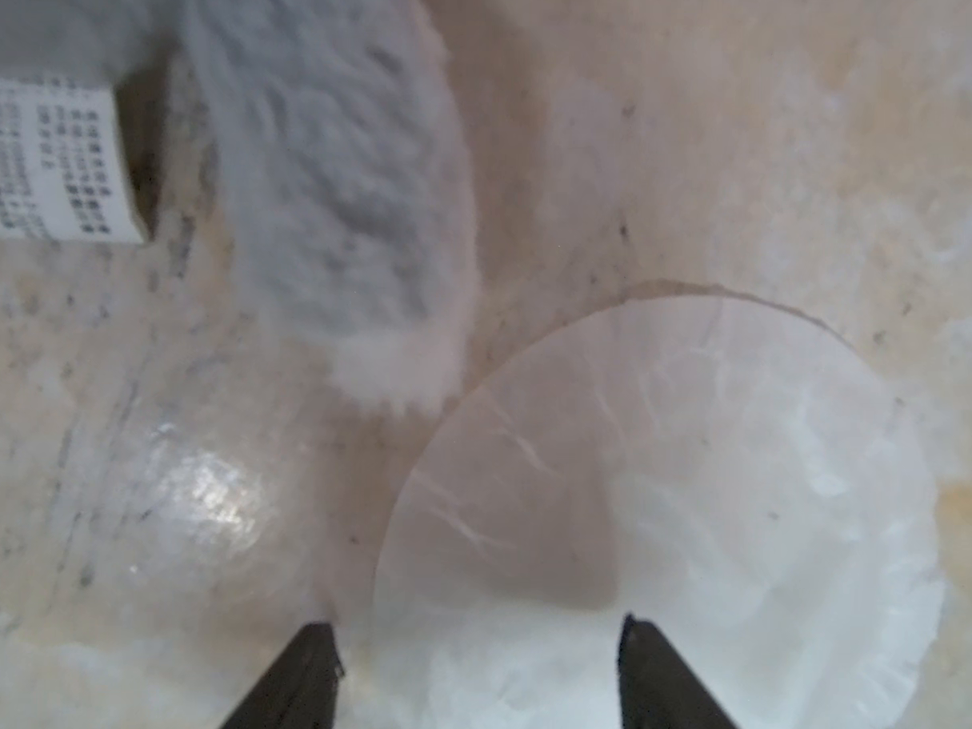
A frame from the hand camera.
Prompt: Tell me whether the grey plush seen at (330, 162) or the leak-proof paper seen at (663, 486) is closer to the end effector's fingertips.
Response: the leak-proof paper

